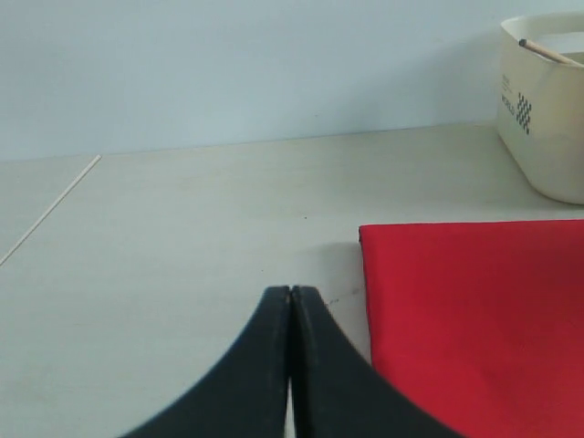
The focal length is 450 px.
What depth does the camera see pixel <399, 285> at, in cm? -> The camera sees pixel <399, 285> at a depth of 36.5 cm.
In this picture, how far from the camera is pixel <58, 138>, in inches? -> The depth of pixel <58, 138> is 28.1 in.
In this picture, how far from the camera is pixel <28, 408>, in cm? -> The range from the camera to pixel <28, 408> is 33.2 cm.
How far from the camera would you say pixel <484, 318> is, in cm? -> Looking through the camera, pixel <484, 318> is about 32.9 cm away.
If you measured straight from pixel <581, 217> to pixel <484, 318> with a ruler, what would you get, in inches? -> Pixel <484, 318> lies at a distance from pixel <581, 217> of about 7.7 in.
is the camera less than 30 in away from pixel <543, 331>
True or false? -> true
